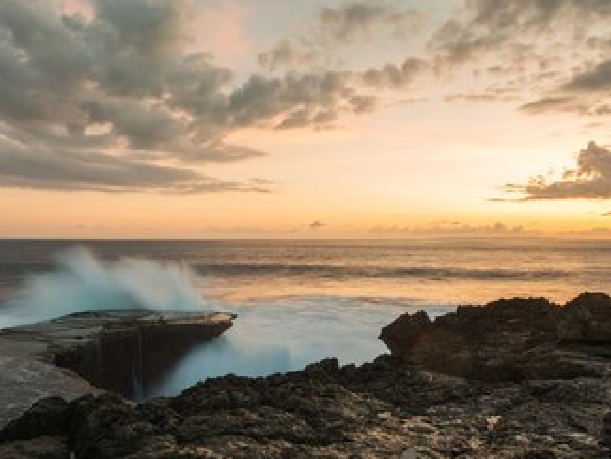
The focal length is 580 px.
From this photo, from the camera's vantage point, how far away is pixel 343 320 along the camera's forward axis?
42.9m

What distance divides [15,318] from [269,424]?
3449cm

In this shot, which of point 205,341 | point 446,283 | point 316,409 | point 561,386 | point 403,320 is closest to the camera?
point 316,409

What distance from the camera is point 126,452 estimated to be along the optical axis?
9.67m

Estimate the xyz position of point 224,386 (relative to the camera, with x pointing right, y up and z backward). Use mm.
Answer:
(-2094, -3971, -14554)

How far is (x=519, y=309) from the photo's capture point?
22.7 metres

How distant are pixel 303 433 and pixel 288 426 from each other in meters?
0.37

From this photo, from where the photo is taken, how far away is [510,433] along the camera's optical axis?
38.3 ft

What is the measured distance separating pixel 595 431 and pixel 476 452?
266cm

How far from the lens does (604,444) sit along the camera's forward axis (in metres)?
11.2

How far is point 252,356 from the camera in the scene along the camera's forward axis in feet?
99.4

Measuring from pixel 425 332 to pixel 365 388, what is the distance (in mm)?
6630

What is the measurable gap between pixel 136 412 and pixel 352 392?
219 inches

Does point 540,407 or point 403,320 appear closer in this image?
point 540,407

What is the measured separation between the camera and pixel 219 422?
10.9 m

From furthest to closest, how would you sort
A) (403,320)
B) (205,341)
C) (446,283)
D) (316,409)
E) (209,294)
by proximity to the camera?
(446,283) → (209,294) → (205,341) → (403,320) → (316,409)

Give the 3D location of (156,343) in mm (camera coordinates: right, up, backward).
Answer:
(-7194, -5503, -27215)

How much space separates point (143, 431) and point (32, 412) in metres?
3.26

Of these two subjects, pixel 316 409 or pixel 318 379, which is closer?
pixel 316 409

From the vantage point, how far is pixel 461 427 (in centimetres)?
1216

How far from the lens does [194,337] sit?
29.0 meters

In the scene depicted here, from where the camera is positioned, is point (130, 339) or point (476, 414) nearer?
point (476, 414)

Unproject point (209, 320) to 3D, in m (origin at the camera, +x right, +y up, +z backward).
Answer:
(-5.31, -4.99, -31.17)
